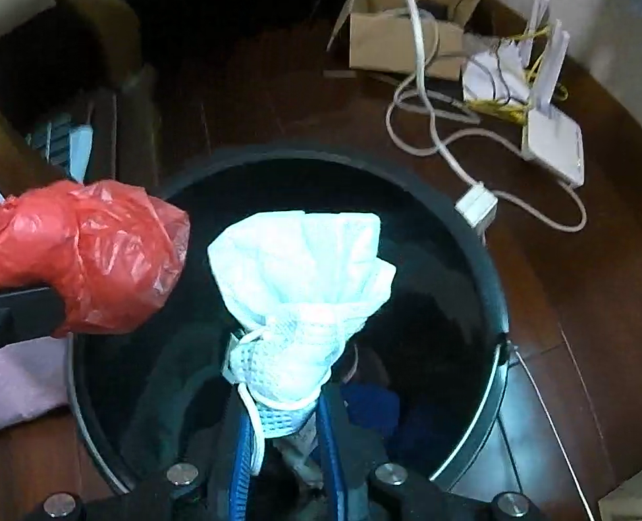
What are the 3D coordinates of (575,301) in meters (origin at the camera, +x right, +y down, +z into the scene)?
(0.331, 0.046, 0.447)

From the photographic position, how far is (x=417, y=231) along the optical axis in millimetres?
245

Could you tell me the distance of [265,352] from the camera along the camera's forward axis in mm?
107

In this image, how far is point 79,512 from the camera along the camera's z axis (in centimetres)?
5.6

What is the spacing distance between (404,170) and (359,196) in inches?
1.47

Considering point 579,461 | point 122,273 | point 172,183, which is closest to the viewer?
point 122,273

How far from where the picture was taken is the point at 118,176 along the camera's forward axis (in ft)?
1.604

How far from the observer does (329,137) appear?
0.604 metres

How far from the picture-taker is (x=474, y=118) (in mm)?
595

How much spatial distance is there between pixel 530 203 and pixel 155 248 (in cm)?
53.5

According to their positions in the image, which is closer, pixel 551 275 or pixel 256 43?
pixel 551 275

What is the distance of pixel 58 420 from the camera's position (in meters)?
0.406

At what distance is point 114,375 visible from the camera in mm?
223

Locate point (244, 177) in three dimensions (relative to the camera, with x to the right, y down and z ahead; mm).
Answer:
(-51, -57, 268)

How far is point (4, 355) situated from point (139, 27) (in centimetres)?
57.1

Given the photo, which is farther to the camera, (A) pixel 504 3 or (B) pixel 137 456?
(A) pixel 504 3

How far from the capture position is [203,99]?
678 mm

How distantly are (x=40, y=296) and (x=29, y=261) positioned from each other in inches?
0.44

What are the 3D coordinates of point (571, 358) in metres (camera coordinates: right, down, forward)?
(0.307, 0.111, 0.412)

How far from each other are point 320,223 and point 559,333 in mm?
436

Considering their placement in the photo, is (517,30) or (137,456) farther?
(517,30)

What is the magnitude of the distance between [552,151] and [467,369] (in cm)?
47.3

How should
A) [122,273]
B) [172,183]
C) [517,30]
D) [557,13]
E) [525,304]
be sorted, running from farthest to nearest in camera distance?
[517,30], [557,13], [525,304], [172,183], [122,273]
